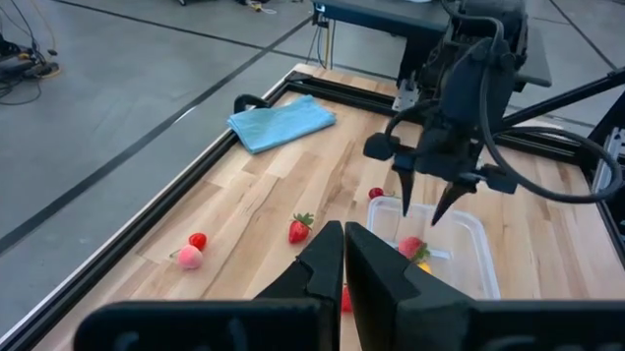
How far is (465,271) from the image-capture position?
1.428 feet

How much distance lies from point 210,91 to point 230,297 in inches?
87.40

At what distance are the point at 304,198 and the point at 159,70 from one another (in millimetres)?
2522

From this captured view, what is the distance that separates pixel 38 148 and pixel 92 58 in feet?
3.835

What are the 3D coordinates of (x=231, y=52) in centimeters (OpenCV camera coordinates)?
(-72.2, -110.3, 286.1)

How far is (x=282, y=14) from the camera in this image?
3.712 m

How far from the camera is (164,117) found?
2.098 meters

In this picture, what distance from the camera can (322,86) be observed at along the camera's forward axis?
0.767 m

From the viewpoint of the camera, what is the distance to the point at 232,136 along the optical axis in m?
0.617

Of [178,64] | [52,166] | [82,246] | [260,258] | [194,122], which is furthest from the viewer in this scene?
[178,64]

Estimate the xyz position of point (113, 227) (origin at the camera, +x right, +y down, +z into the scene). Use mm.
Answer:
(-915, 240, 1462)

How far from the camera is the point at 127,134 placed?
6.399ft

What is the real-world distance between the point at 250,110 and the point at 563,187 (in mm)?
622

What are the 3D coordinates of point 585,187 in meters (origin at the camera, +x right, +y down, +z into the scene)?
(0.511, 0.022, 0.585)

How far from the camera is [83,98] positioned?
2195 millimetres

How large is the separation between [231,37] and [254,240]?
308.2 centimetres

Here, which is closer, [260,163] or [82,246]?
[260,163]

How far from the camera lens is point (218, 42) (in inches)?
118.20

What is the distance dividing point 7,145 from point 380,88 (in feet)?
7.092

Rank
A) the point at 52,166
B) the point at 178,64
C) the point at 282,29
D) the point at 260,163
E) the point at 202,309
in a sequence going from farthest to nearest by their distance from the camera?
the point at 282,29 → the point at 178,64 → the point at 52,166 → the point at 260,163 → the point at 202,309

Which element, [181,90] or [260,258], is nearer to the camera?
[260,258]

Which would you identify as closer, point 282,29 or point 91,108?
point 91,108

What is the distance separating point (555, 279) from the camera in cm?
43.9
